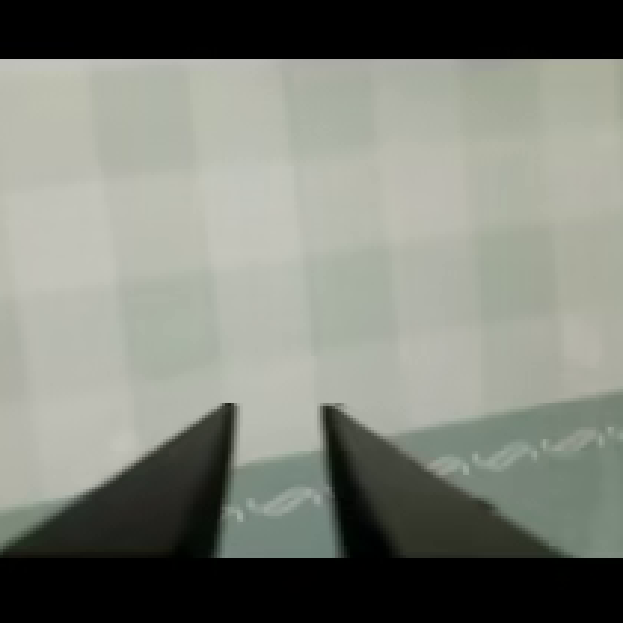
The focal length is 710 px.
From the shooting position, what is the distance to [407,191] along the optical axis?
0.315 m

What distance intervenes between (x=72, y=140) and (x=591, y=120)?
230 mm

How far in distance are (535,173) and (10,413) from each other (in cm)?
25.0

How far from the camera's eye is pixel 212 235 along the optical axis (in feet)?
0.972

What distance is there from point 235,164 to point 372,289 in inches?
3.13

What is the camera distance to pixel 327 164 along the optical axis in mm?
305

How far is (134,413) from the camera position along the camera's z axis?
0.293 metres

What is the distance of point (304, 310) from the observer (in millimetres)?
308

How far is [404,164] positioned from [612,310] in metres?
0.125

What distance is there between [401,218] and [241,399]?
105 mm

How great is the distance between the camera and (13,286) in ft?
0.916

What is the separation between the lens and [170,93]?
0.286 meters

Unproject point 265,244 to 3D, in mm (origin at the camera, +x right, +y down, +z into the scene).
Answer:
(-19, -28, 302)

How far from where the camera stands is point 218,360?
0.986ft

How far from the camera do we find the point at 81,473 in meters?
0.289

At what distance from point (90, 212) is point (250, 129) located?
0.074 meters

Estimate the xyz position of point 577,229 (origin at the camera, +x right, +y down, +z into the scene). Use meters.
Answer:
(0.123, -0.038, 0.336)

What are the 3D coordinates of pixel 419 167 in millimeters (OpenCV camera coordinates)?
(47, -63, 315)
